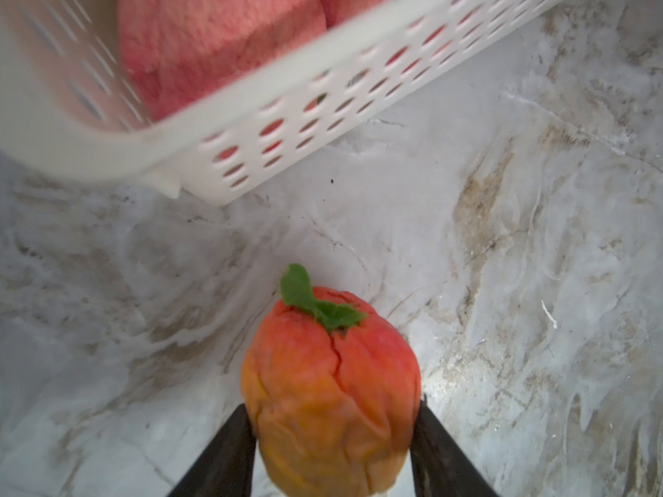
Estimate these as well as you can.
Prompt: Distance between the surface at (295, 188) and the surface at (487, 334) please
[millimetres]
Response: Close to 123 millimetres.

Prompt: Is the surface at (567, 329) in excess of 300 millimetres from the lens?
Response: No.

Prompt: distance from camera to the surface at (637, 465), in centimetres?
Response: Roughly 16.3 centimetres.

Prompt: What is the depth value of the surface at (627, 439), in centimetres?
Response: 16.3 centimetres from the camera.

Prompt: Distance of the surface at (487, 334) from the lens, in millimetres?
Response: Looks like 148 millimetres.

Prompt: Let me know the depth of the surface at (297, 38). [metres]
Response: Somewhere near 0.082 metres.

